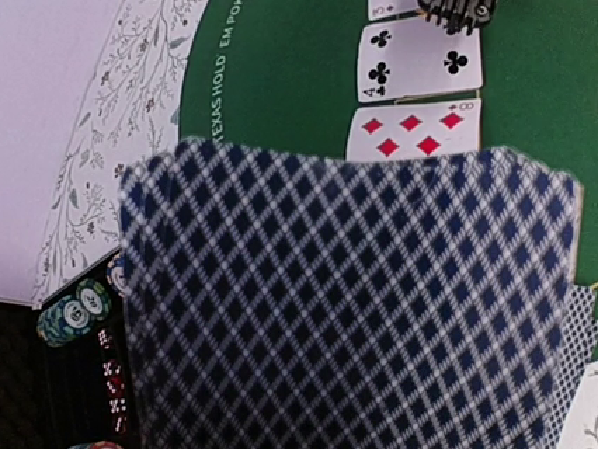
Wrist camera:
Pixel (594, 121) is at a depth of 21.7 cm.
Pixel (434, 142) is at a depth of 26.4 cm.
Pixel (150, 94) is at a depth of 45.8 cm.
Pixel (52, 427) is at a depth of 40.4 cm.
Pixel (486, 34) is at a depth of 26.1 cm.
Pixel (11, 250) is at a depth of 51.7 cm.
